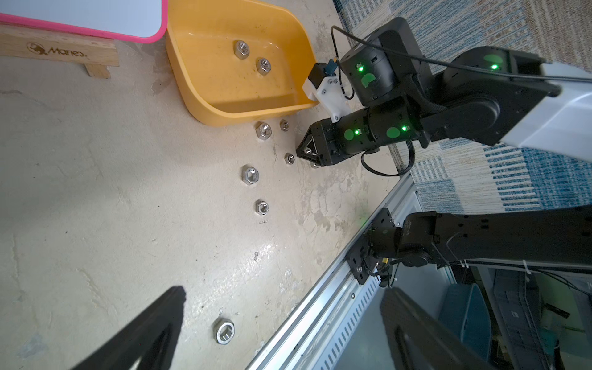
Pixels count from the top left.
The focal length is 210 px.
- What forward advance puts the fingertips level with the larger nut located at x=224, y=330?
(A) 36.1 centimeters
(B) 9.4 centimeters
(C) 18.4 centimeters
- B
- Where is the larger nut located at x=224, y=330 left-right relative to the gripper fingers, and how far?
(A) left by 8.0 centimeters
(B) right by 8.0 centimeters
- A
